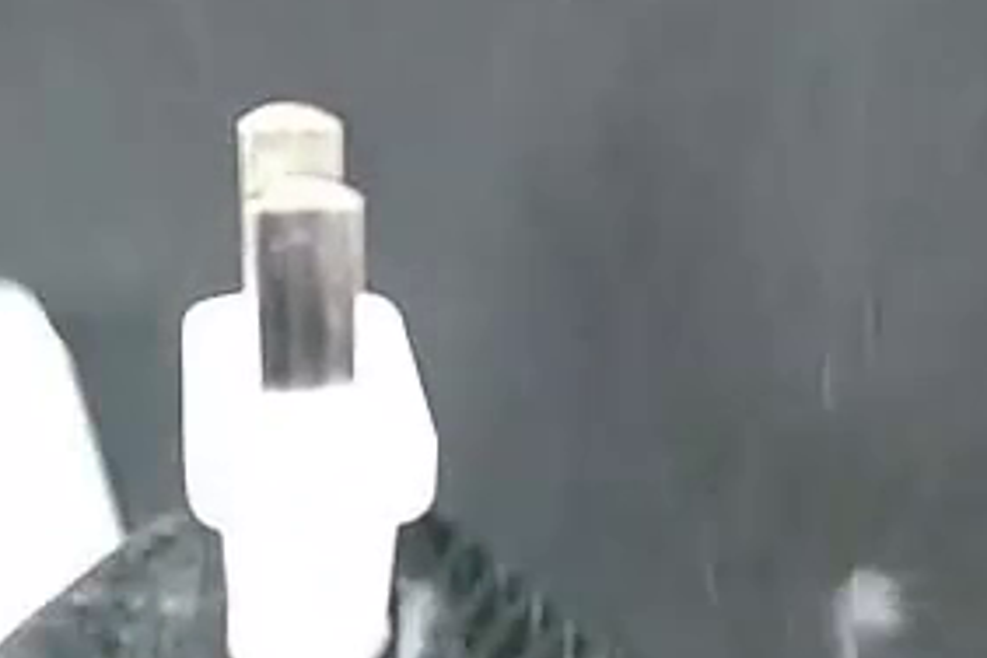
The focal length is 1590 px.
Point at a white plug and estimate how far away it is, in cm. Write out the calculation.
Pixel: (309, 439)
Edge pixels: (189, 499), (434, 457)
Apparent span = √((434 - 189)² + (499 - 457)²) = 249 px
True span ≈ 1.9 cm
Depth = focal length · true span / apparent span = 1590 · 1.9 / 249 = 12.1 cm
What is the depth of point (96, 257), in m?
0.149
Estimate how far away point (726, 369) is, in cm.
15.9
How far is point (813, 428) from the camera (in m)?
0.161
